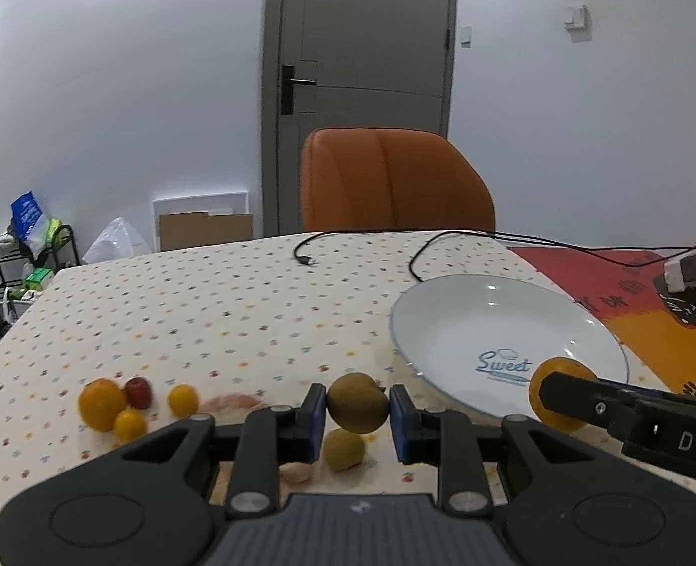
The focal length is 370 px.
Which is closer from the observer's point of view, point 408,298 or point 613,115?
point 408,298

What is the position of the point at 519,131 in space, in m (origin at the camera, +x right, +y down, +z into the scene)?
(0.623, -0.567, 1.185)

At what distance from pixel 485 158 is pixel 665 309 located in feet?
3.845

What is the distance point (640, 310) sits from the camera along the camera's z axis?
0.403 metres

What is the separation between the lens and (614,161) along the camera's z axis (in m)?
0.795

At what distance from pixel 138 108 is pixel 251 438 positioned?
5.785 feet

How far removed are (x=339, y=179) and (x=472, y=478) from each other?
2.004 feet

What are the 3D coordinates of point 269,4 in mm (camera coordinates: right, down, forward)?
(-354, -1227, 1269)

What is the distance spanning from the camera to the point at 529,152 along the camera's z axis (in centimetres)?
115.2

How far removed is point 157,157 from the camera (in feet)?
4.816

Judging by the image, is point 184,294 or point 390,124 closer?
point 184,294

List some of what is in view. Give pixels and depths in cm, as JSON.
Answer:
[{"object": "yellow-green fruit", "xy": [343, 450], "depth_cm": 20.0}, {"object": "brown-green kiwi", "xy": [357, 401], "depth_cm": 13.4}, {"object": "orange chair", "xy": [393, 181], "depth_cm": 75.1}, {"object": "red fruit", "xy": [139, 391], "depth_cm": 23.4}]

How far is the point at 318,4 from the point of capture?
1316 millimetres

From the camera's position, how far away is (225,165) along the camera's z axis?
1.570 metres

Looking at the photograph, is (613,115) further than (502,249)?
Yes

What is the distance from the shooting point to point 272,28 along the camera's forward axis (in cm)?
132.7

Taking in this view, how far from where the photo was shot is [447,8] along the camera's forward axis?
1408 millimetres

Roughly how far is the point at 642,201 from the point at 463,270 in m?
0.689
